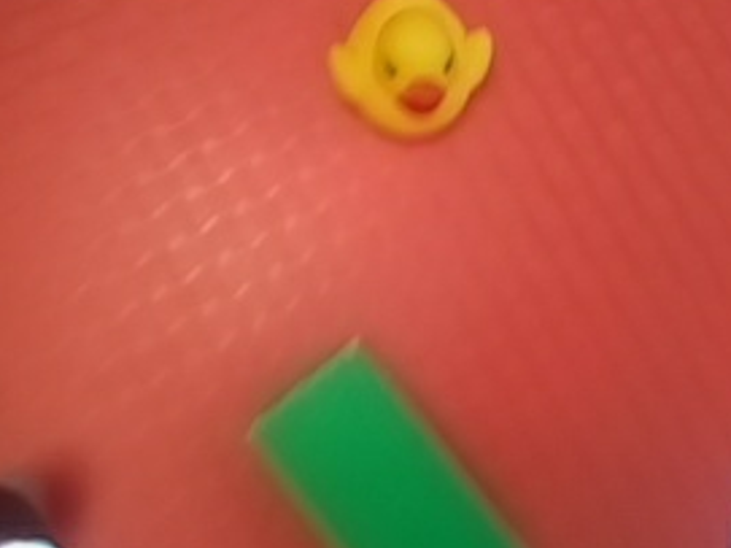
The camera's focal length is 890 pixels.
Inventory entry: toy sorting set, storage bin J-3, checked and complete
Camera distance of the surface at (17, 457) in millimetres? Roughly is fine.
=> approx. 202 millimetres
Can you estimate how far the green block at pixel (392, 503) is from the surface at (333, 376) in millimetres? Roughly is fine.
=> approx. 30 millimetres
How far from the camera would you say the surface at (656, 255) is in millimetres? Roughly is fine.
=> approx. 210 millimetres
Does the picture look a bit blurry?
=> Yes, the whole picture is somewhat soft and out of focus.
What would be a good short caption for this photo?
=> Yellow toy duck and green block on red
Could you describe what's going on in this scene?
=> A yellow toy duck with an orange-red beak sits near the top of a textured red surface, with a green rectangular block lying at an angle below it. Part of a dark, blurry object shows in the bottom left corner, and light glints off the surface to the left of the middle.
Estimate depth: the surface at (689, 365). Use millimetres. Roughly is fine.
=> approx. 210 millimetres
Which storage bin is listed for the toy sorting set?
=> Bin J-3
